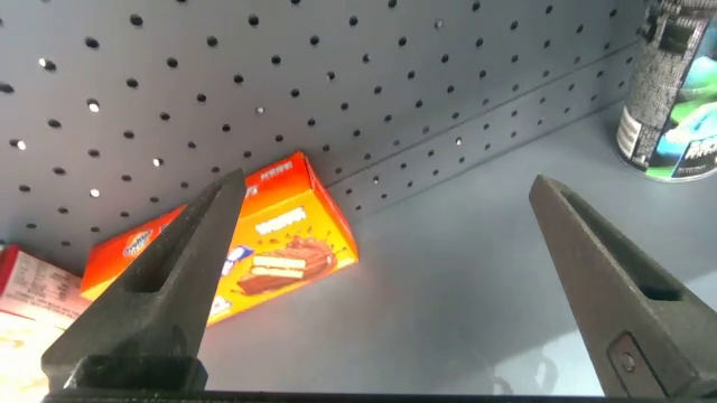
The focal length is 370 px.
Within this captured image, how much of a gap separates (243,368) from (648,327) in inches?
10.92

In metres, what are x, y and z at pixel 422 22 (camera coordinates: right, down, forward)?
(0.038, -0.112, 0.223)

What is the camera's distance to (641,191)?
27.3 cm

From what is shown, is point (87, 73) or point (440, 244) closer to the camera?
point (87, 73)

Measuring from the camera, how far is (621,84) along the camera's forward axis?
31.0 cm

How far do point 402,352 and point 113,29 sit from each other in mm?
255

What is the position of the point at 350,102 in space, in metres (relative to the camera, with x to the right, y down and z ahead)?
(-0.007, -0.070, 0.249)

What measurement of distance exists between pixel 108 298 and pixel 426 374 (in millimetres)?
216

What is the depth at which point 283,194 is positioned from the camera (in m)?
0.238

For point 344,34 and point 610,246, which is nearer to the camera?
point 610,246

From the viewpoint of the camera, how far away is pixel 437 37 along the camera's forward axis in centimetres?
23.3

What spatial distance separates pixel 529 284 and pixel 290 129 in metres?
0.199

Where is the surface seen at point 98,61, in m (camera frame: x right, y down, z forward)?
(-0.133, -0.073, 0.184)

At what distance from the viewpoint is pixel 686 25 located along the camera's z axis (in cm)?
19.3

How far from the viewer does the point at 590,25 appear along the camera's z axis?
258mm

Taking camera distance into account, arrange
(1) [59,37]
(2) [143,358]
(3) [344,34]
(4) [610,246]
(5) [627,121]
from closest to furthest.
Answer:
(2) [143,358] → (4) [610,246] → (1) [59,37] → (3) [344,34] → (5) [627,121]

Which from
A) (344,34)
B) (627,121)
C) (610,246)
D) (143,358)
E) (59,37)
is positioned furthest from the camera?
(627,121)

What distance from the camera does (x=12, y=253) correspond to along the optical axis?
23.7cm

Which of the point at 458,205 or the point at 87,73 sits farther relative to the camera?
the point at 458,205

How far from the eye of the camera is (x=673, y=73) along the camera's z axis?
214mm

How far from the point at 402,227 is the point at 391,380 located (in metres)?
0.122

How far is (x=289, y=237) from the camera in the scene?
0.261 meters

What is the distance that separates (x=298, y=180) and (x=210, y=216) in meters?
0.141
